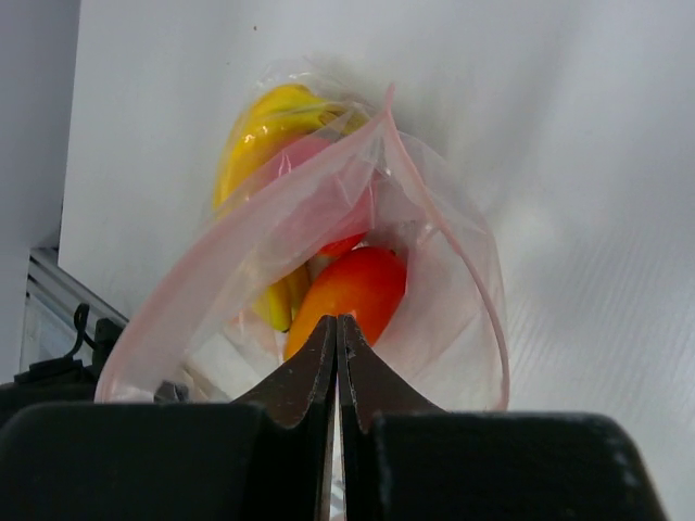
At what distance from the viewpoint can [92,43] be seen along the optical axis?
0.492m

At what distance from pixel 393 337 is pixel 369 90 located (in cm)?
18.0

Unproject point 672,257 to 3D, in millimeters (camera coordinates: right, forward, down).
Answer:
(170, 220, -3)

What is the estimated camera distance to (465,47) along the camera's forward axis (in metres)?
0.267

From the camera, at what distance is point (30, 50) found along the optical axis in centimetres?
53.6

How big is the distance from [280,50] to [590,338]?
0.309 meters

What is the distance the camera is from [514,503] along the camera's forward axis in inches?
1.17

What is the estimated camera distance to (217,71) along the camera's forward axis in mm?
386

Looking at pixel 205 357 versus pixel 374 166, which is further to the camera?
pixel 205 357

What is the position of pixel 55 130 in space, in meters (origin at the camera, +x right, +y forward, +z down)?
(-0.409, 0.590, -0.187)

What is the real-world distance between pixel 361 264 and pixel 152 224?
0.282 meters

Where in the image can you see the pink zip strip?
(196,282)

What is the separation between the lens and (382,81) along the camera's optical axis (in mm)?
299

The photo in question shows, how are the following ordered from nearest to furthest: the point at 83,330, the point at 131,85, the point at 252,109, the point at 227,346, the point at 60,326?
the point at 252,109
the point at 227,346
the point at 131,85
the point at 83,330
the point at 60,326

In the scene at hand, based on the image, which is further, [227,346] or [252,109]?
[227,346]

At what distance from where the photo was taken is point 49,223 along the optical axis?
629 mm

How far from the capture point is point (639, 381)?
23.3 centimetres

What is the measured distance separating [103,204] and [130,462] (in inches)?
22.07
